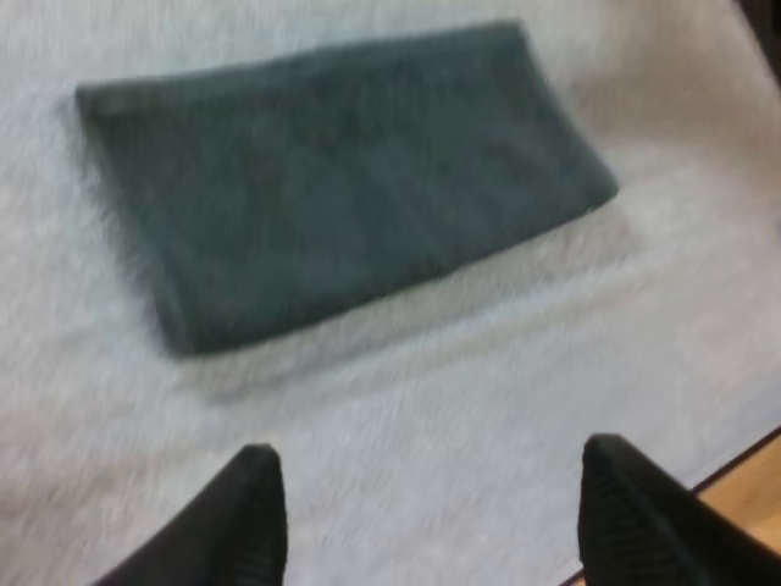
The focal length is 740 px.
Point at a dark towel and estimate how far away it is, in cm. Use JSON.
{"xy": [297, 189], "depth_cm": 39.1}
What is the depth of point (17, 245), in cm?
32.2
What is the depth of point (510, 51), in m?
0.492
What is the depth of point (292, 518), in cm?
34.4
